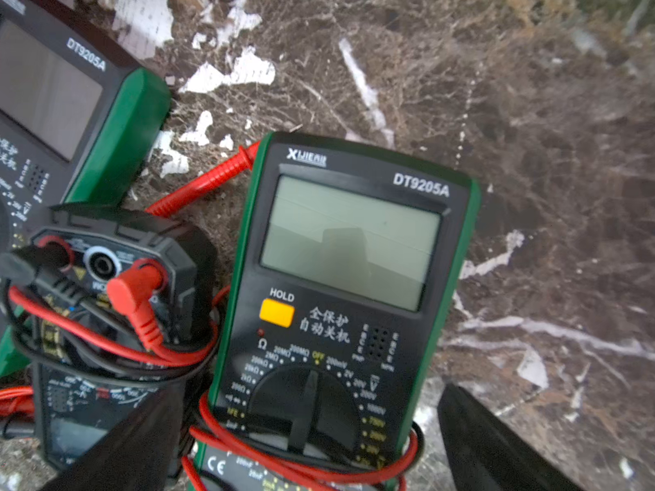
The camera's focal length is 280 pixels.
- How far are the tips of the gripper jaws from the green multimeter @ (358, 217)?
- Distance is 0.062m.
